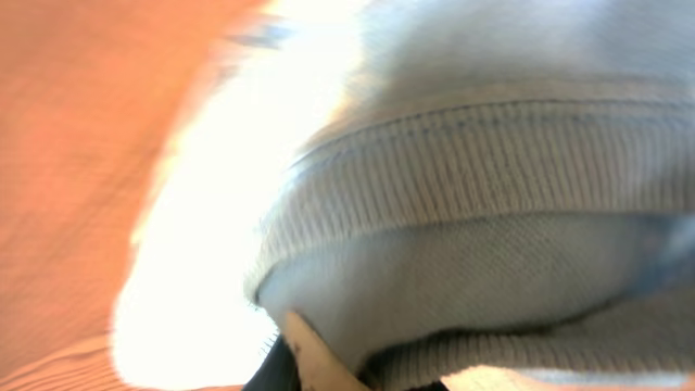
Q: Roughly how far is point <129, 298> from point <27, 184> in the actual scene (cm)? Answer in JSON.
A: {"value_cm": 12.3}
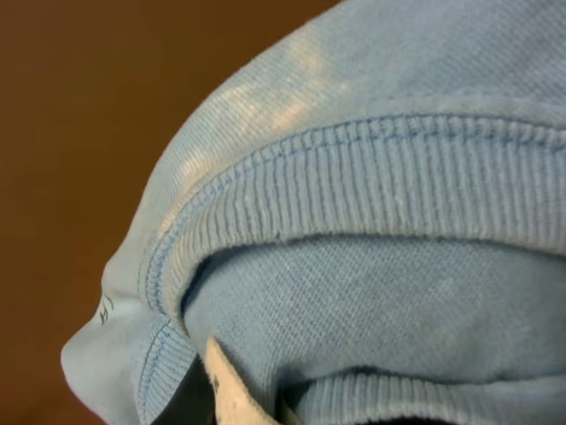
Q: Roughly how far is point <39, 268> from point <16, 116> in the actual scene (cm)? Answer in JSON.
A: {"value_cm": 15.7}
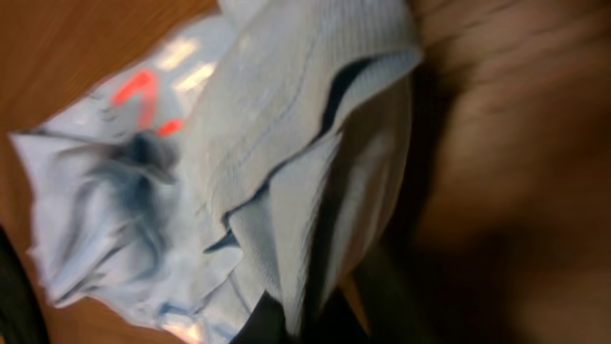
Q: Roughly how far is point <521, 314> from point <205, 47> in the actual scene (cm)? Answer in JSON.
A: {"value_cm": 19.3}
